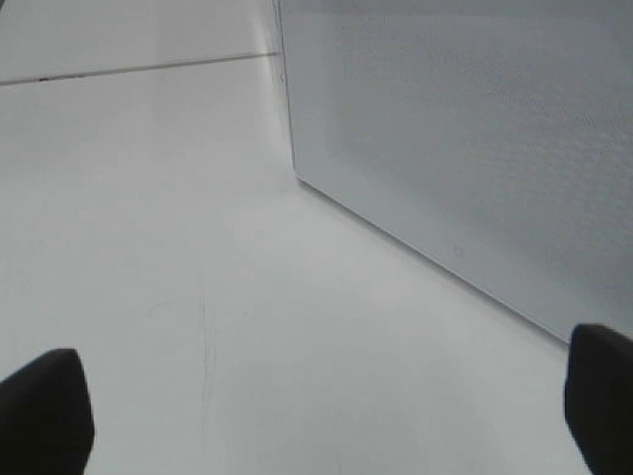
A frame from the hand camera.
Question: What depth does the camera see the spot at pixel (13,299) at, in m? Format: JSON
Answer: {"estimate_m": 0.481}

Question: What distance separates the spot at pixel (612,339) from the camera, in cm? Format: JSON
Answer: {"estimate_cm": 10.9}

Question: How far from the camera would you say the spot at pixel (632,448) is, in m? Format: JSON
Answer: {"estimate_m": 0.099}

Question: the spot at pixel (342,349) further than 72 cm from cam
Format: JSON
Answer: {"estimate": false}

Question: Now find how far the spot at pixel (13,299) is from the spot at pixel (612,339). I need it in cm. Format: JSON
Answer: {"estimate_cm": 47.4}

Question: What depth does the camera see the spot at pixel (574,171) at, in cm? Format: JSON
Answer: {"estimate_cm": 31.9}

